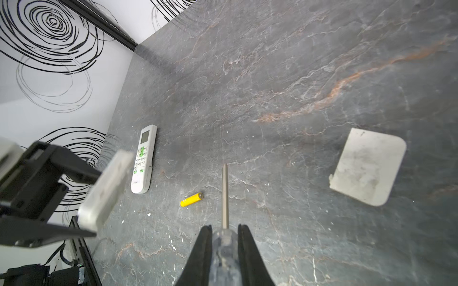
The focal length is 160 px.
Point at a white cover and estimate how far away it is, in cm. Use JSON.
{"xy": [368, 167], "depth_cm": 13.0}
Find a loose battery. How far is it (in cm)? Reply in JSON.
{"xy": [191, 199], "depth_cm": 25.0}
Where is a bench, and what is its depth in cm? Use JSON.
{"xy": [272, 74], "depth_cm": 22.3}
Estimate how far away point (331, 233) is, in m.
0.141
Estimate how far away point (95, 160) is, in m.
0.684
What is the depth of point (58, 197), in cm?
21.6
